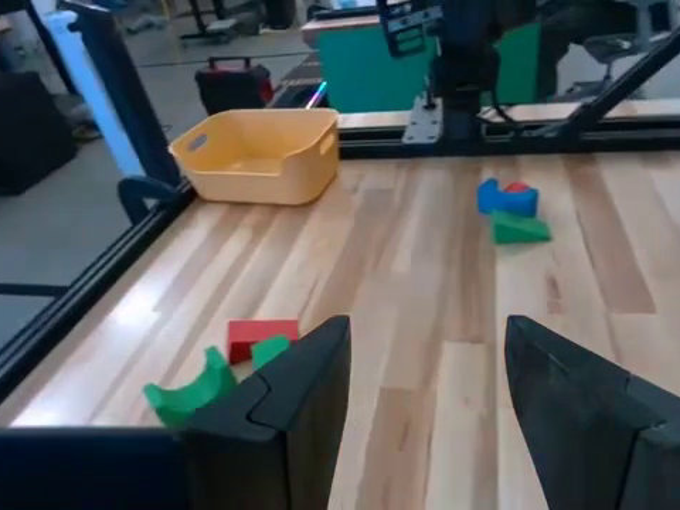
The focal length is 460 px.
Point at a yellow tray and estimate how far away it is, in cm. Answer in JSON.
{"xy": [259, 153], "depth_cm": 69.4}
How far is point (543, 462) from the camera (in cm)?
8.7
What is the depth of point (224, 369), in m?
0.354
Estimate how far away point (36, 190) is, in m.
2.783
